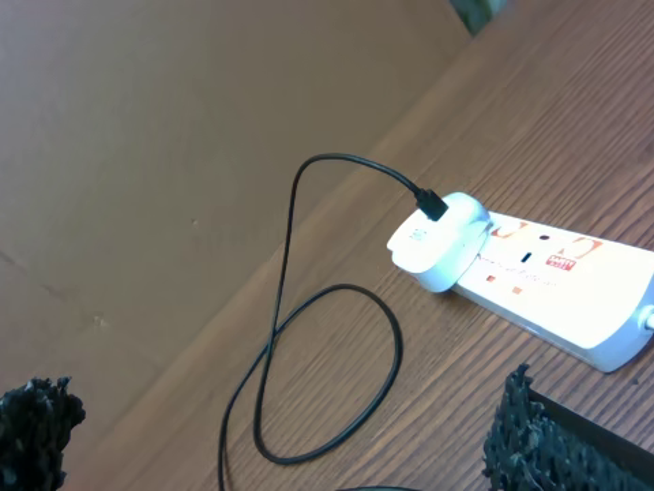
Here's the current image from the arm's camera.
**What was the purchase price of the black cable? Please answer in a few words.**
The photo cannot show that.

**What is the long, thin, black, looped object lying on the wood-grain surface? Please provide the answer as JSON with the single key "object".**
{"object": "cable"}

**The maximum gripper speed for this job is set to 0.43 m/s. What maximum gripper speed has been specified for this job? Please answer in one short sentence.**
The maximum gripper speed is 0.43 m/s.

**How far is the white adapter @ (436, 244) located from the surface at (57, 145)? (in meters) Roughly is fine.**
approx. 0.48 m

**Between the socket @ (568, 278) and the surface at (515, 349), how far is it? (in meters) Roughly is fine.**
approx. 0.05 m

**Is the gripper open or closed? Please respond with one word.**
Open

